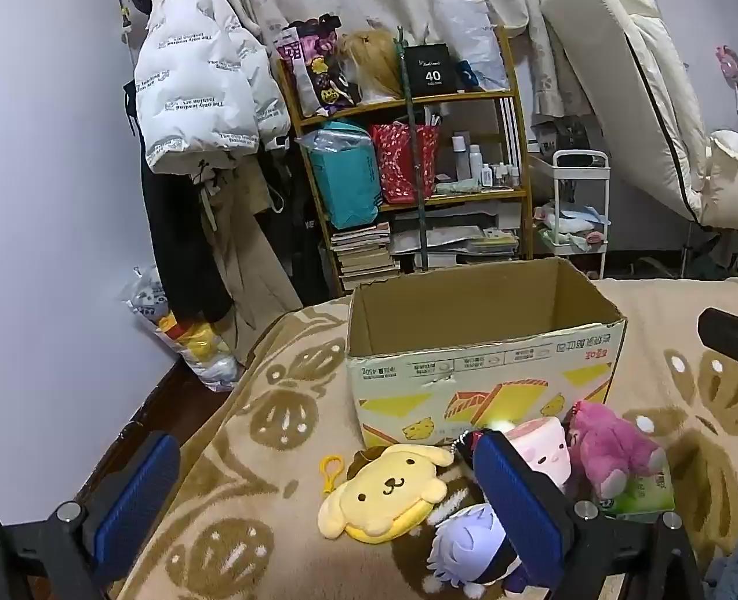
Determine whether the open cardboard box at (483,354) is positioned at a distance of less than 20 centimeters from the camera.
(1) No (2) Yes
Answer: 1
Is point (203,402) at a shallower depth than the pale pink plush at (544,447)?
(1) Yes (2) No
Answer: 2
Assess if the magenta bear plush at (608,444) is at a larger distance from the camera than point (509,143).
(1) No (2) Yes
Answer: 1
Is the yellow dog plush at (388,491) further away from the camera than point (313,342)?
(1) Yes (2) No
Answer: 2
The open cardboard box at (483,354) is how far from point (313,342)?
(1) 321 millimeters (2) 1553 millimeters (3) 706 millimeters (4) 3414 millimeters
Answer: 1
